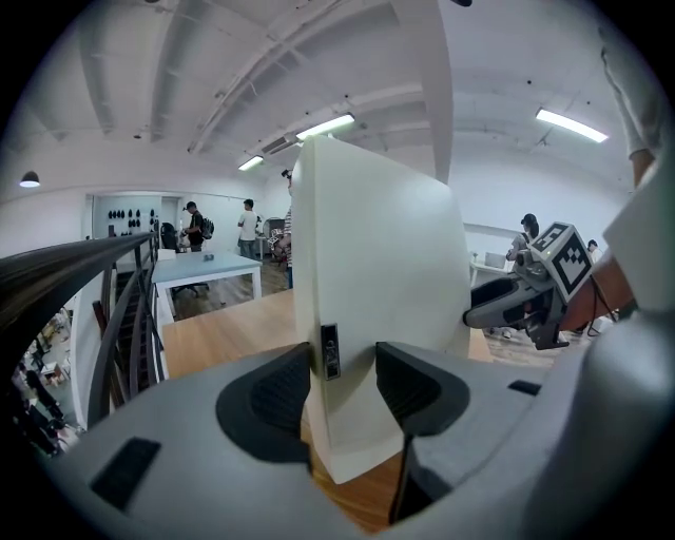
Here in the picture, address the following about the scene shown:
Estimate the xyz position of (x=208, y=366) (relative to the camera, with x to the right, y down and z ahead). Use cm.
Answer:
(-27.8, 21.2, 24.8)

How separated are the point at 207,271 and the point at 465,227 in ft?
12.624

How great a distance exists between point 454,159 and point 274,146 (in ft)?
11.990

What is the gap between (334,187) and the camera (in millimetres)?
115

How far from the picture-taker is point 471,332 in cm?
41.7

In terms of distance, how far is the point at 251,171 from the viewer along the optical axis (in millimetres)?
4881

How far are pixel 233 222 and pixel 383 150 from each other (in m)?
5.113

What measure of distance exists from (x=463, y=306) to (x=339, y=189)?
0.682 ft

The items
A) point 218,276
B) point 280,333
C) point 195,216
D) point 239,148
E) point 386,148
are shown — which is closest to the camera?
point 280,333

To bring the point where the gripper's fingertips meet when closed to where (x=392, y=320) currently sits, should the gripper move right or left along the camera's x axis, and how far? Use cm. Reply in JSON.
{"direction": "right", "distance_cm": 3.6}

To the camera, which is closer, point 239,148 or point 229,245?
point 239,148

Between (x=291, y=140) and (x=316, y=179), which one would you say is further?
(x=291, y=140)

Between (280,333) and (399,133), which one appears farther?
(399,133)

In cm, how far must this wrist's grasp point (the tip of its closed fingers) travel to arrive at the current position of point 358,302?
2.8

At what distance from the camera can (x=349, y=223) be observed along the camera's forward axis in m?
0.116

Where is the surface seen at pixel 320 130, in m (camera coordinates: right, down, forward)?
(-0.334, -2.370, 2.251)

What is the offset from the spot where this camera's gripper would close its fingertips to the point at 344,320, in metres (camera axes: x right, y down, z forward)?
(-0.004, -0.015, 0.002)

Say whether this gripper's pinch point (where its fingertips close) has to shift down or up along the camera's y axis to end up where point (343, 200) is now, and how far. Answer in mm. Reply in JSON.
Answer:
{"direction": "up", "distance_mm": 103}

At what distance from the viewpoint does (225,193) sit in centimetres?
441.8

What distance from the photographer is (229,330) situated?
15.02 inches

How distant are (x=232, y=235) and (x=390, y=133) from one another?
5501mm

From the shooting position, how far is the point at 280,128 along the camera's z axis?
9.248 feet

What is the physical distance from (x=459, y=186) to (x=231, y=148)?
19.287ft

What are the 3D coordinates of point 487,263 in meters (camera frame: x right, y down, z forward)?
(2.708, -0.065, 2.288)

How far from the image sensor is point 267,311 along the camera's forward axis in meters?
0.516

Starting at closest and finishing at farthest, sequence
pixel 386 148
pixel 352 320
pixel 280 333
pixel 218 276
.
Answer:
pixel 352 320, pixel 280 333, pixel 218 276, pixel 386 148

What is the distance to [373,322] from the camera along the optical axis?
0.118 m
